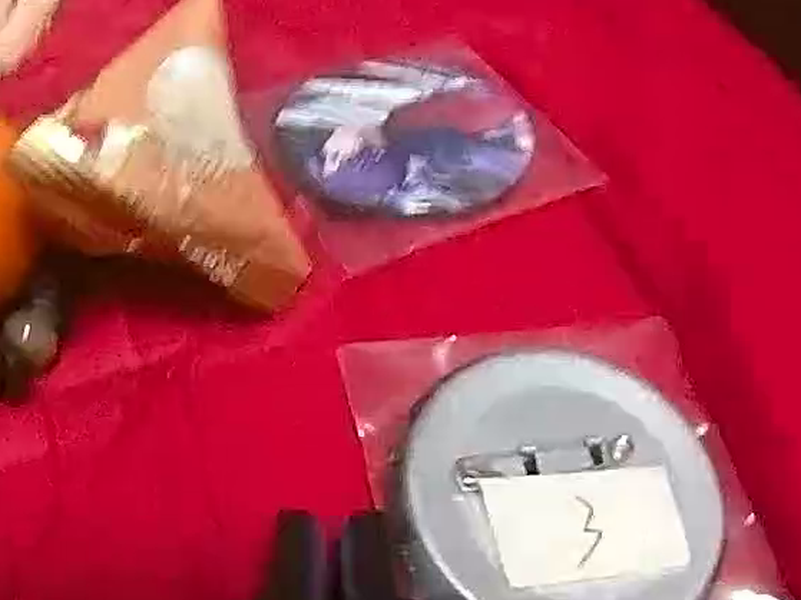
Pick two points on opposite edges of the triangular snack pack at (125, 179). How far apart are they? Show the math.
Real size: about 3.6 cm
Opposite edges: (35, 209), (249, 140)
Size in the image = sqrt((249 - 35)^2 + (209 - 140)^2) = 225 px
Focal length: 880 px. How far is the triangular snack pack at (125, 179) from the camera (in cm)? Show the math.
Depth = focal length * real size / size in the image = 880 * 3.6 / 225 = 14.1 cm
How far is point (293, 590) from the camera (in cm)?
9.8
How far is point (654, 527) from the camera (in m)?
0.110
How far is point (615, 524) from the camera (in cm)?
11.0
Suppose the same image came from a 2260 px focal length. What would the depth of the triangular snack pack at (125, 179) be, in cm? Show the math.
Depth = focal length * real size / size in the image = 2260 * 3.6 / 225 = 36.2 cm
